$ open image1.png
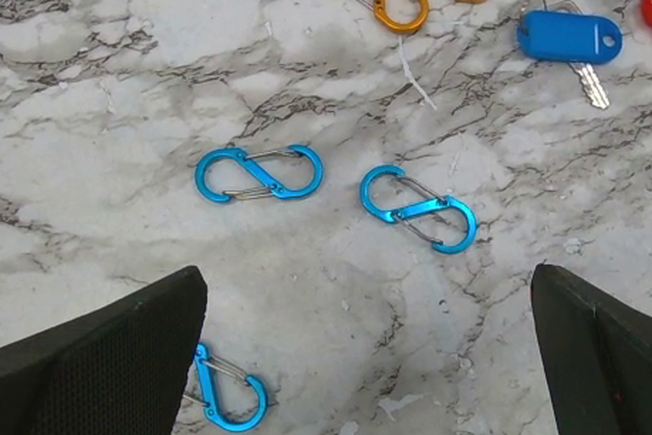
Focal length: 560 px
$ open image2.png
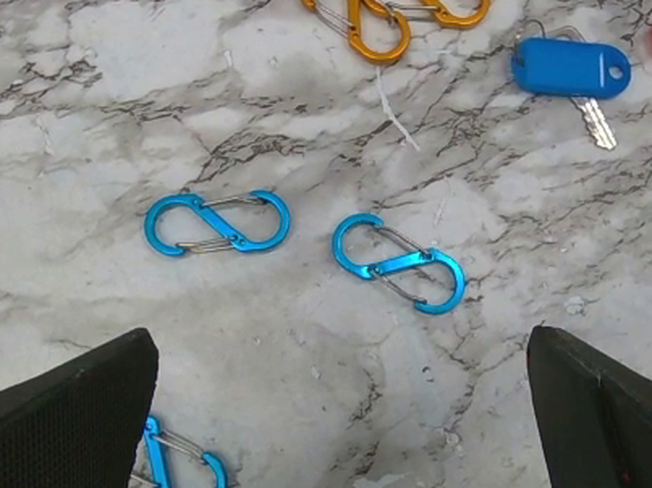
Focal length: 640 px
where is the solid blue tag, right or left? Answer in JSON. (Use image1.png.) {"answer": "right"}
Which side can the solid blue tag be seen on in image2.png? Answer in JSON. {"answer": "right"}
